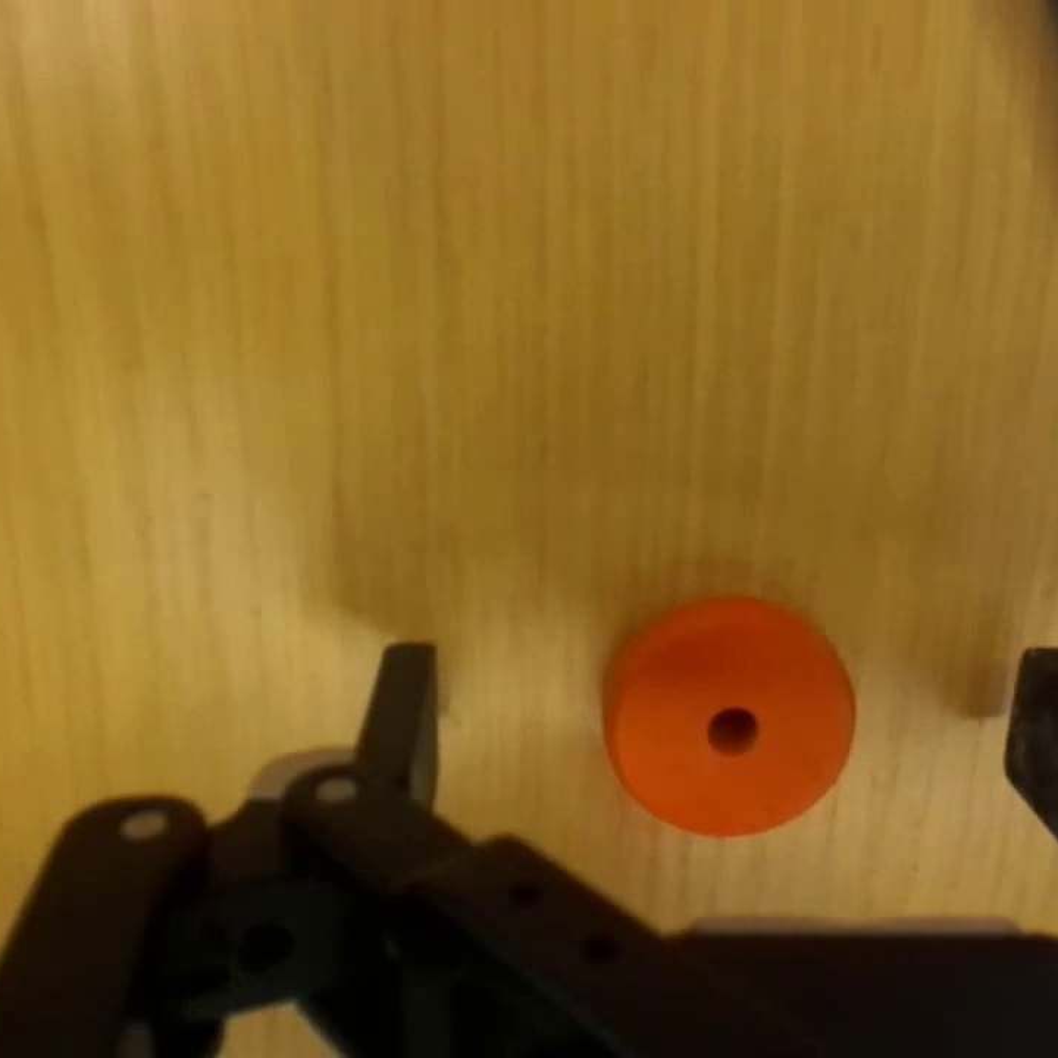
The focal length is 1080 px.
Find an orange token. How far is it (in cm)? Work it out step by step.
Location: (726, 681)
Edge pixels: (604, 717), (854, 717)
Size in the image = 854 − 604 = 250 px
Actual size ≈ 3.6 cm
Depth = focal length × actual size / size in the image = 1080 × 3.6 / 250 = 15.6 cm
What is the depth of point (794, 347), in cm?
14.9
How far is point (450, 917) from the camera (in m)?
0.09
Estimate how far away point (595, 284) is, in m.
0.15
